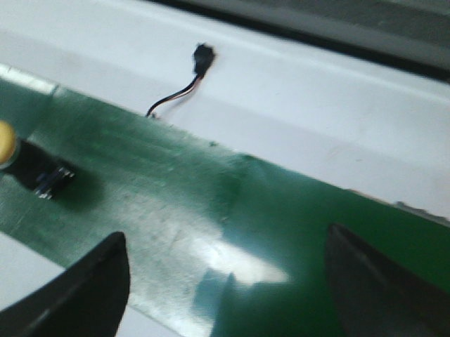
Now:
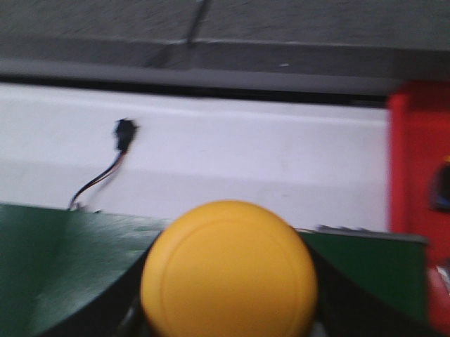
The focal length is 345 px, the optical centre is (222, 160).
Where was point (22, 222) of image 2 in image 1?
[107, 117]
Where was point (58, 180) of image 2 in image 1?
[138, 86]
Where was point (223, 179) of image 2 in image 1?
[297, 126]
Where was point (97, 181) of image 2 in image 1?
[172, 98]
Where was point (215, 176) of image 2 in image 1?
[289, 121]
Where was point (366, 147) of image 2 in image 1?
out of view
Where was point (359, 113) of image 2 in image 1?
out of view
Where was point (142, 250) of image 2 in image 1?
[211, 174]
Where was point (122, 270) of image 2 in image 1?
[190, 186]
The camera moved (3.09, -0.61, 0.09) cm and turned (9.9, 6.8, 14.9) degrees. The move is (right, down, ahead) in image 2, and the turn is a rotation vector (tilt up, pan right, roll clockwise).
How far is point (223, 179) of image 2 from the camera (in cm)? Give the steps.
Same point in image 1: (297, 126)
Lens distortion: small
Corrected for the turn = (297, 126) rotated by (-9.9, -6.8, -14.9) degrees = (252, 173)
Disparity in x = 252 − 223 = 29 px
Pixels from centre = 252 − 222 = 30 px
Depth = (focal length × move right − pixels from centre × move ahead) / disparity = (345 × 3.09 − 30 × 0.09) / 29 = (1066.05 − 2.7) / 29 = 1063.35 / 29 = 36.7 cm
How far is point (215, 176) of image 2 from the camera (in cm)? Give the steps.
Same point in image 1: (289, 121)
Lens distortion: small
Corrected for the turn = (289, 121) rotated by (-9.9, -6.8, -14.9) degrees = (243, 170)
Disparity in x = 243 − 215 = 28 px
Pixels from centre = 243 − 222 = 21 px
Depth = (focal length × move right − pixels from centre × move ahead) / disparity = (345 × 3.09 − 21 × 0.09) / 28 = (1066.05 − 1.89) / 28 = 1064.16 / 28 = 38.0 cm
